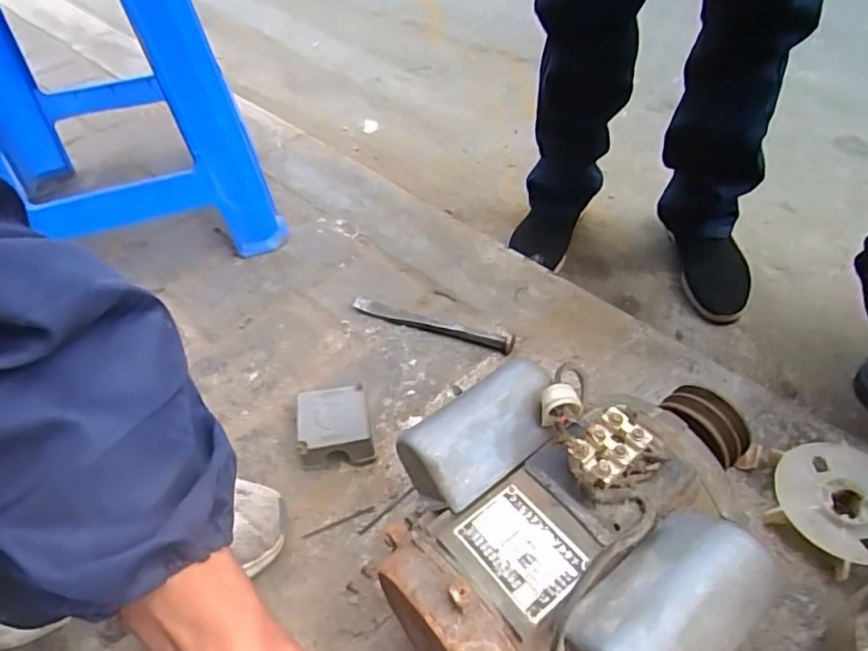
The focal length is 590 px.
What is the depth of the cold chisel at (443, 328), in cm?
69.4
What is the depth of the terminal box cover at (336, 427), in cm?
59.0
